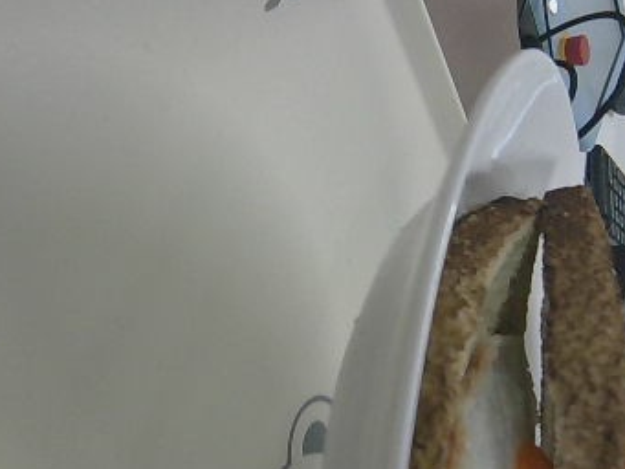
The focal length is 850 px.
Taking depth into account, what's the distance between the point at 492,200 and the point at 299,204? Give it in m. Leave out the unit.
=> 0.099
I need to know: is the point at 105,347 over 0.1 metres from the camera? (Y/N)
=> Y
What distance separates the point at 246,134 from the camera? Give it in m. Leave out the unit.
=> 0.278
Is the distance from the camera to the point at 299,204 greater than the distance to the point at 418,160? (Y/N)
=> N
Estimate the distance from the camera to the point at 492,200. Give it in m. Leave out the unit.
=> 0.215
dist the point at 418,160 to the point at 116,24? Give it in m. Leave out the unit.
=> 0.172
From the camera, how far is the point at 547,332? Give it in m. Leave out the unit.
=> 0.196
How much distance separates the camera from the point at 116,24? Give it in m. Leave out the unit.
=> 0.232
